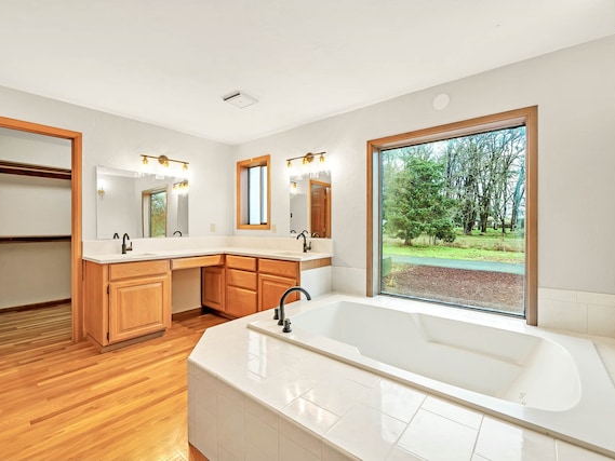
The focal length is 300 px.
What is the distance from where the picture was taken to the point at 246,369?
4.60 ft

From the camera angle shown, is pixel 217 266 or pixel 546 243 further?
pixel 217 266

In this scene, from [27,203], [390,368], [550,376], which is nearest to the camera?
[390,368]

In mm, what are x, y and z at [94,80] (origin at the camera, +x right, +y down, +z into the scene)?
(-1767, -1244, 2377)

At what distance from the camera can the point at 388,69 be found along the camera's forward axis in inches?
91.9

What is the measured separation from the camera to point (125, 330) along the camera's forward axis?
2.71m

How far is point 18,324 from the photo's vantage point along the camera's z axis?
3258mm

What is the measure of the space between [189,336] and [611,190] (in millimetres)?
3605

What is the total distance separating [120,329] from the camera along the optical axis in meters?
2.67

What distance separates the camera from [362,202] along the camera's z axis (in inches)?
121

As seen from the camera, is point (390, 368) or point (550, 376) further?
point (550, 376)

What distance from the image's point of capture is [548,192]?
2161mm

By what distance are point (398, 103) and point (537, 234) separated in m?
1.58

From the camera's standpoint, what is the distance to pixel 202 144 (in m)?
3.94

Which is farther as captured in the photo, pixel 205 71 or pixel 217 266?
pixel 217 266

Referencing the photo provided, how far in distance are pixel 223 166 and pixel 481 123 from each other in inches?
124

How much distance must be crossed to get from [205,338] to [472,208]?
2373 mm

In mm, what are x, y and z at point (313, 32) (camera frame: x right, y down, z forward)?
(36, -1242, 1869)

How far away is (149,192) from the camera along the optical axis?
346 cm

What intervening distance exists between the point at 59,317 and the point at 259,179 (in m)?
3.05

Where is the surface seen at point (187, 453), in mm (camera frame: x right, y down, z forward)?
(-606, 1124, 1466)

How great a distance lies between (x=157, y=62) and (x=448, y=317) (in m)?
2.88

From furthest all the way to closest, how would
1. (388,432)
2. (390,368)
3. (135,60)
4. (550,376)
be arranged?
(135,60)
(550,376)
(390,368)
(388,432)
